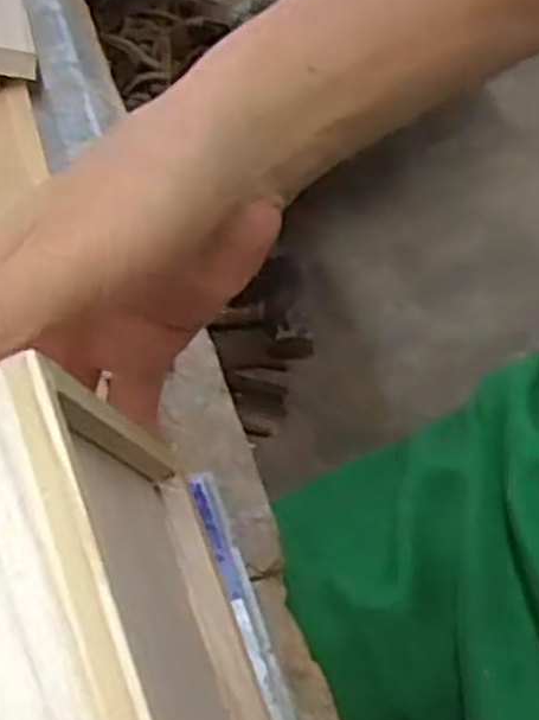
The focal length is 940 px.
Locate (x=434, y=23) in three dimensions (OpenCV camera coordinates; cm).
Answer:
(5.0, -10.1, 28.4)

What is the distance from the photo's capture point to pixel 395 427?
1.114 metres

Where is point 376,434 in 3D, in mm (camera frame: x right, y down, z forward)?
(126, 88, 1110)

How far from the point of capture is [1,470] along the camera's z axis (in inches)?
8.56

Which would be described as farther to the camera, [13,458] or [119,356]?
[119,356]

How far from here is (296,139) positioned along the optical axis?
0.900ft

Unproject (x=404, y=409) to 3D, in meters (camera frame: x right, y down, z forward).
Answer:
(0.161, 0.060, 1.121)

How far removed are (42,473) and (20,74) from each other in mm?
273

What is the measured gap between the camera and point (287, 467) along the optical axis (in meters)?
1.071

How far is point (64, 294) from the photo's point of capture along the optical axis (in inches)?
9.21

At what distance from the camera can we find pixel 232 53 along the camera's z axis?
26.2 centimetres

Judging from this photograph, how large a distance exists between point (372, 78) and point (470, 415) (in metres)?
0.177

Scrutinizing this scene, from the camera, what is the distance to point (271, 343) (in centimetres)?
110.8

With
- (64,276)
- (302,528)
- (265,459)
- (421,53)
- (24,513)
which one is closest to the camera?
(24,513)

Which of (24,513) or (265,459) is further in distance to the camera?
(265,459)

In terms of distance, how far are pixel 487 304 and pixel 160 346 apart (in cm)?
93.9

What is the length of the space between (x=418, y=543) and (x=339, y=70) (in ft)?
0.643

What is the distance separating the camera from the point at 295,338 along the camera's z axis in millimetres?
1114

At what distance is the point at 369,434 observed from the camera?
1109mm

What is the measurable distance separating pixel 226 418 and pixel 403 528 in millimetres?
86

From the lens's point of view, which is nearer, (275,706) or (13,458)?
(13,458)

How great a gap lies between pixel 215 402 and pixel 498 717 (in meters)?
0.159

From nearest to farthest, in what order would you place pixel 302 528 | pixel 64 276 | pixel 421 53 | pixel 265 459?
pixel 64 276, pixel 421 53, pixel 302 528, pixel 265 459
